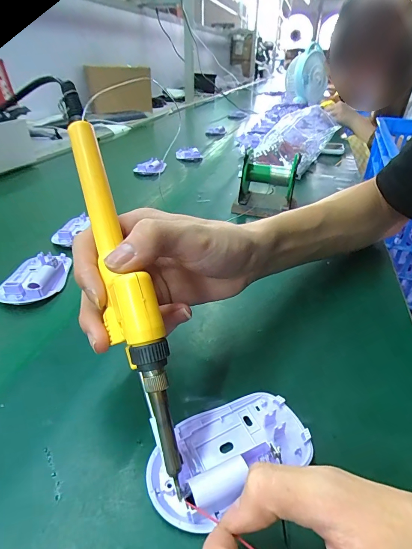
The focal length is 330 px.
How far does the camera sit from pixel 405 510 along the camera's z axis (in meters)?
0.13

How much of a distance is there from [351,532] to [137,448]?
12.5 centimetres

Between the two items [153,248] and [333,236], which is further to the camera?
[333,236]

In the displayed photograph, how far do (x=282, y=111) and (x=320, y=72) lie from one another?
1.128 ft

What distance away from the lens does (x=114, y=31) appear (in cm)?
114.1

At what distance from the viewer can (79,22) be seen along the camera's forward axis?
1059 millimetres

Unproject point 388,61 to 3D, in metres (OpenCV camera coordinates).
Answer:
(0.553, -0.643, 0.988)

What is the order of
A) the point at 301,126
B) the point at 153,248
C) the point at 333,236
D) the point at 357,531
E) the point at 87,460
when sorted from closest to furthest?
the point at 357,531
the point at 153,248
the point at 87,460
the point at 333,236
the point at 301,126

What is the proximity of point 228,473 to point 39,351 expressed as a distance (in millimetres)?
181

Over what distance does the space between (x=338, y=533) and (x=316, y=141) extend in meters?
0.75

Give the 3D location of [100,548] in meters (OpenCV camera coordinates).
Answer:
(-0.052, 0.135, 0.160)

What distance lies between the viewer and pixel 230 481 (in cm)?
17.2

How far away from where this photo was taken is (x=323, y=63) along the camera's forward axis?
136.2cm

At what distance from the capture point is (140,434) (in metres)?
0.21

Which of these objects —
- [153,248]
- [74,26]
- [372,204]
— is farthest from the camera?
[74,26]

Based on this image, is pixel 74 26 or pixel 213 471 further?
pixel 74 26

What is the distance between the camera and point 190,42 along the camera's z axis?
1.39 metres

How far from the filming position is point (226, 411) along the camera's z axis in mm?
218

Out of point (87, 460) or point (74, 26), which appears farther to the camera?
point (74, 26)

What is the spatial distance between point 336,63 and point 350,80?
0.09m

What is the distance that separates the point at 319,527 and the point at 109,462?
0.12 metres

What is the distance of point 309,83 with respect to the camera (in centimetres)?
138.5

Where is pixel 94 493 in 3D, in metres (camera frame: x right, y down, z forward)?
(-0.061, 0.120, 0.179)
